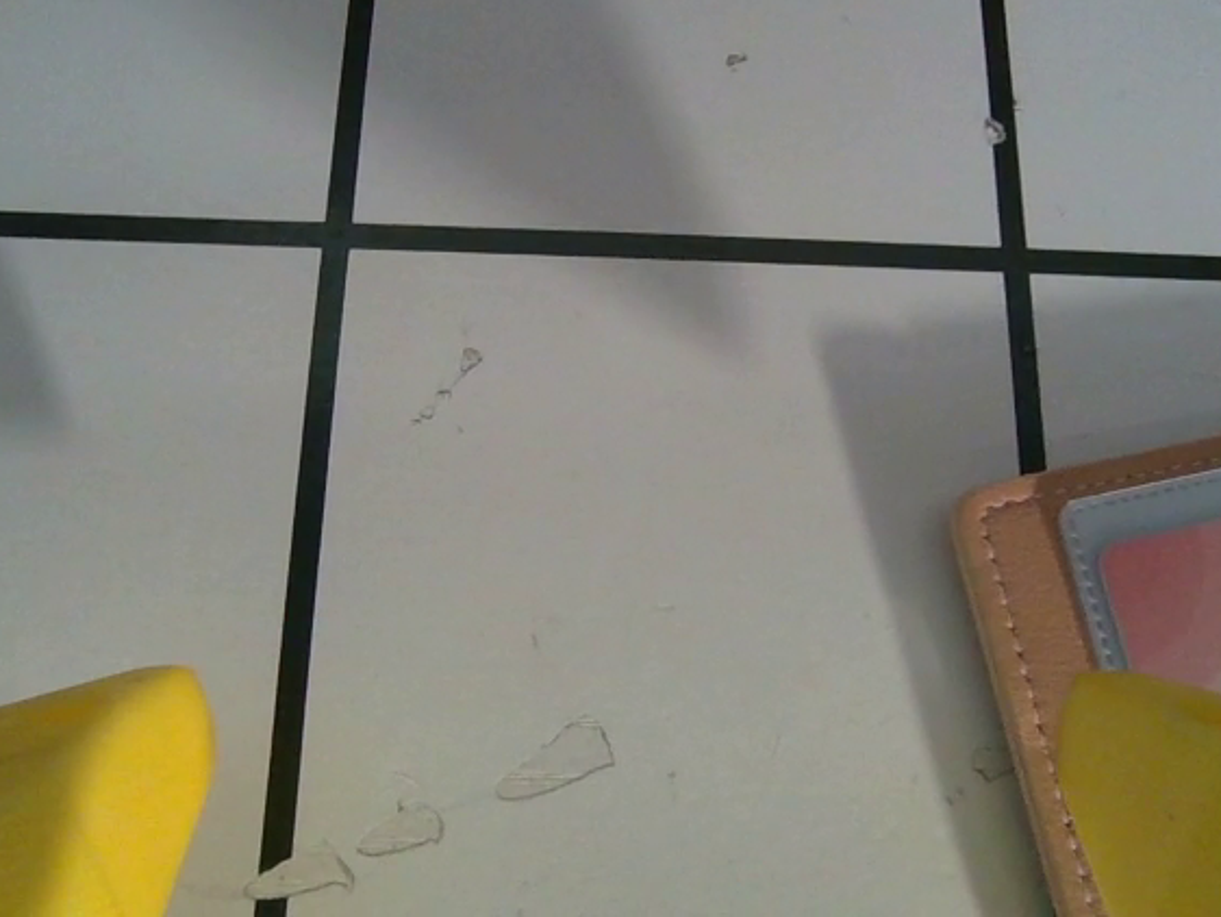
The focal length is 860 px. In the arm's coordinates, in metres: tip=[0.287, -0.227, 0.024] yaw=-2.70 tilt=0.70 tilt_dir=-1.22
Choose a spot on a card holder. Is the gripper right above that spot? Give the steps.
Card holder: at (1030, 535)
Going straight down, the gripper lands at: (620, 697)
Error right in the image ≈ 0.055 m
Error up in the image ≈ 0.022 m
Image right, in the arm's axes = (cos(yaw), sin(yaw)) = (cos(-2.70), sin(-2.70)) = (-0.904, -0.427)
Image up, in the arm's axes = (-sin(yaw), cos(yaw)) = (0.427, -0.904)
Move = error right * image right + error up * image up = 0.055 * (-0.904, -0.427) + 0.022 * (0.427, -0.904) = (-0.040, -0.043) m
Goal = tip + move = (0.287, -0.227) + (-0.040, -0.043) = (0.247, -0.270) m
Length of the move = sqrt((-0.040)^2 + (-0.043)^2) = 0.059 m
Lined up (within 0.02 m)? 0.059 >= 0.02, so no
